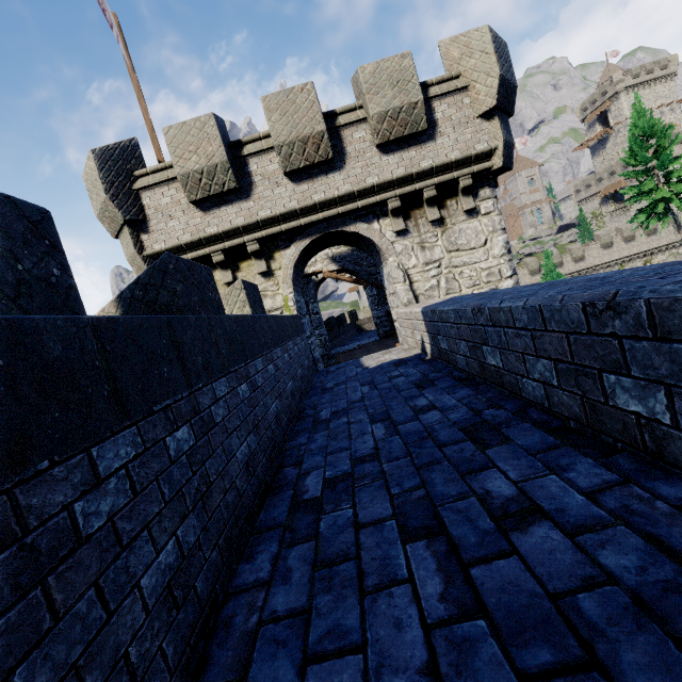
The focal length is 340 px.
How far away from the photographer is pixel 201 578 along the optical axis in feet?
6.09

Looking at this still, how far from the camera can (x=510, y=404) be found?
11.2ft

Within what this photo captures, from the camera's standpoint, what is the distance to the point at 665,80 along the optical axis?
6156 cm

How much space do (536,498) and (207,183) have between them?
9.45 meters

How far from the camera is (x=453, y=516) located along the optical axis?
6.72ft

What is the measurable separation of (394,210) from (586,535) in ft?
29.1

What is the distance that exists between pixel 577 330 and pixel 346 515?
2.02 meters

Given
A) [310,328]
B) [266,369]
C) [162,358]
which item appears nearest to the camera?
[162,358]

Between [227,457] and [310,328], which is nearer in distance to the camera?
[227,457]

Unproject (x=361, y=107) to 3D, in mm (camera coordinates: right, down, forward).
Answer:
(544, -6125, 8930)

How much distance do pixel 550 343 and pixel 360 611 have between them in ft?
7.37

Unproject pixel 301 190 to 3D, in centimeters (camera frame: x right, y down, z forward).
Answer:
(-106, -400, 904)

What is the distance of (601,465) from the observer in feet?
6.94

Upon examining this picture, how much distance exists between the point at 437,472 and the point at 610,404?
123 cm

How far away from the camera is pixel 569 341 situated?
7.94 feet

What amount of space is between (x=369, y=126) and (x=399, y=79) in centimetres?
119

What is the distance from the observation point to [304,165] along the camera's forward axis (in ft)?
28.6

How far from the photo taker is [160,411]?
75.9 inches

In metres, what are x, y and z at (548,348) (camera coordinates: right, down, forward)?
(1.65, 0.06, 2.71)

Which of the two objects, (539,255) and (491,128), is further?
(539,255)

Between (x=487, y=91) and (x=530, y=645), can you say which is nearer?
(x=530, y=645)

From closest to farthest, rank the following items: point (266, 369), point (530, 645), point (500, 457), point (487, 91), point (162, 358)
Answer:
1. point (530, 645)
2. point (162, 358)
3. point (500, 457)
4. point (266, 369)
5. point (487, 91)

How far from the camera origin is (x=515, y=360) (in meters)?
3.33
